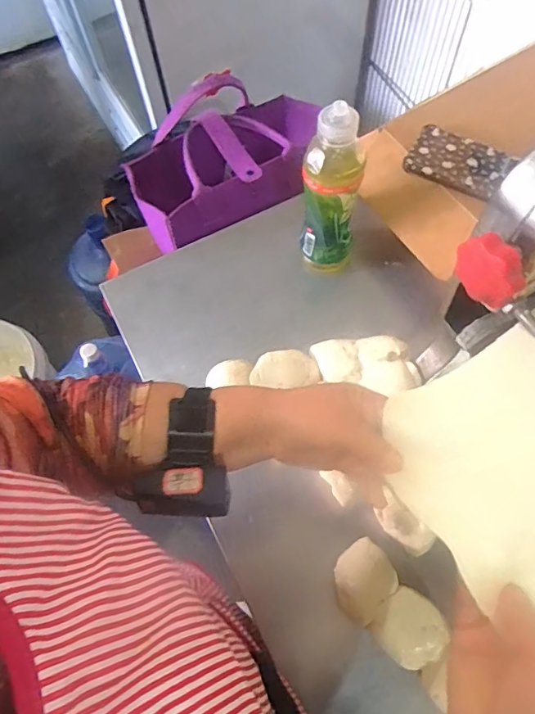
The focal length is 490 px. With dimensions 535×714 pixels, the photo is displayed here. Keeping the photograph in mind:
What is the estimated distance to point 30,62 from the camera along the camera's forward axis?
199.8cm

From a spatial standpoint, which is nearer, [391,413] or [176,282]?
[391,413]

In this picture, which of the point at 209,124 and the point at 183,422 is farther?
the point at 209,124

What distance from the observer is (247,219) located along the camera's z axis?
723 millimetres

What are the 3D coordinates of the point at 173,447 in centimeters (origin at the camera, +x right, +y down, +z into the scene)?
(-7.2, 7.0, 38.1)

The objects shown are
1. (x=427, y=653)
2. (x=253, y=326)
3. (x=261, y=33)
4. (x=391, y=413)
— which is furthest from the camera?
(x=261, y=33)

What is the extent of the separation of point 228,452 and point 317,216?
1.139ft

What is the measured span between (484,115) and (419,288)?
284 mm

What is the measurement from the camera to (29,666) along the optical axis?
0.630 feet

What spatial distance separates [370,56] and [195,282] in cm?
94.5

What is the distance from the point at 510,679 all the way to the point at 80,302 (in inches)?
63.62

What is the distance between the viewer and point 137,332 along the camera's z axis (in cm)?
64.3

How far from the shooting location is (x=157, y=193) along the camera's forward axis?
902 mm

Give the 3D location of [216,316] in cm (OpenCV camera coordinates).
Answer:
(-6.9, -5.5, 66.5)

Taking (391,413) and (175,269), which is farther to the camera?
(175,269)

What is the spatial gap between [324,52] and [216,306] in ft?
3.191

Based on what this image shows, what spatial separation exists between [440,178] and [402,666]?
542mm

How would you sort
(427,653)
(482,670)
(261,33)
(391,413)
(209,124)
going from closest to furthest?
(482,670) < (391,413) < (427,653) < (209,124) < (261,33)

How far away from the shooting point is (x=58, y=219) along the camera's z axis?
1778 millimetres

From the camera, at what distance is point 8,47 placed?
6.548ft

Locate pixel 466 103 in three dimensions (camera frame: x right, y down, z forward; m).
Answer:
(0.281, -0.357, 0.696)

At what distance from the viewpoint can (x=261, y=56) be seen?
4.180 ft

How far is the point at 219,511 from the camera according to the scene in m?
0.363
